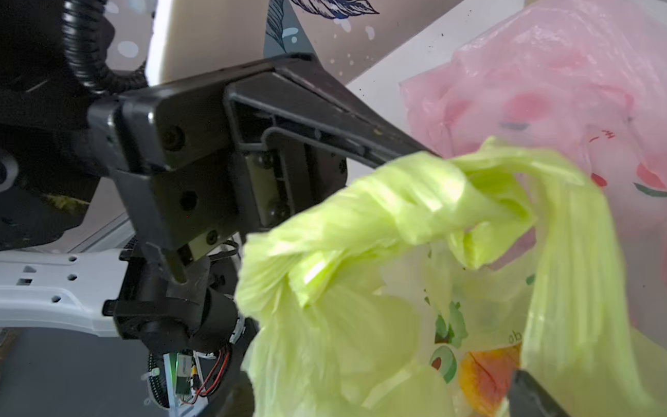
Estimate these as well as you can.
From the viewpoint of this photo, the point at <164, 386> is 45.4 cm away.
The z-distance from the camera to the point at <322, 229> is 9.4 cm.
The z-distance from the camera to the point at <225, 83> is 12.0 cm.
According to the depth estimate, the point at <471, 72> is 49.0 cm from the camera.
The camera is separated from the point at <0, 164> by 18.4 cm.
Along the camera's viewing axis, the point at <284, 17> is 57.1 cm out.
